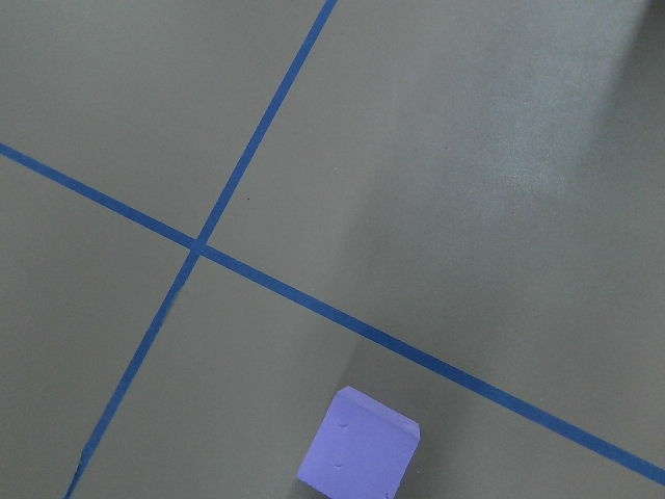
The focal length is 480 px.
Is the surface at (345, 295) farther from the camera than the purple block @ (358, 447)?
Yes.

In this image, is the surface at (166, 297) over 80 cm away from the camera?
No.

